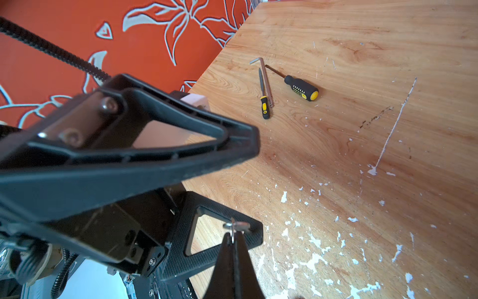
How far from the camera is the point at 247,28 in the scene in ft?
1.972

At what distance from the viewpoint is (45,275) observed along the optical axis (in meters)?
0.533

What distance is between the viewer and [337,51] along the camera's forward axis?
0.381m

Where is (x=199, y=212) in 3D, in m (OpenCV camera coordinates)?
(-0.032, 0.057, 0.152)

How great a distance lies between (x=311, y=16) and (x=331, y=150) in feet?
1.277

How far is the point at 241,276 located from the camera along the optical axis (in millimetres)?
63

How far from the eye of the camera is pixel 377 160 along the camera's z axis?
26.1 centimetres

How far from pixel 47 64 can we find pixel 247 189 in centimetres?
56.3

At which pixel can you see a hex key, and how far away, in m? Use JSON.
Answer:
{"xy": [267, 80], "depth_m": 0.444}

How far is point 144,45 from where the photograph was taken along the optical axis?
52.0 cm

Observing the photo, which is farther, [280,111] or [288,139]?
[280,111]

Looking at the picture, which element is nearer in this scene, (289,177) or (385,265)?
(385,265)

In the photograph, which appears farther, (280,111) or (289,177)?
(280,111)

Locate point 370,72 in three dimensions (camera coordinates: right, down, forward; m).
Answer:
(0.266, -0.131, 0.324)

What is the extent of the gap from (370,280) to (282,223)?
0.122 m

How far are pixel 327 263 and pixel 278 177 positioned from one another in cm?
14.0

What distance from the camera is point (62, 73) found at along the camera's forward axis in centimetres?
43.7

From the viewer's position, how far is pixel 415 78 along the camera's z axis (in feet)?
0.931
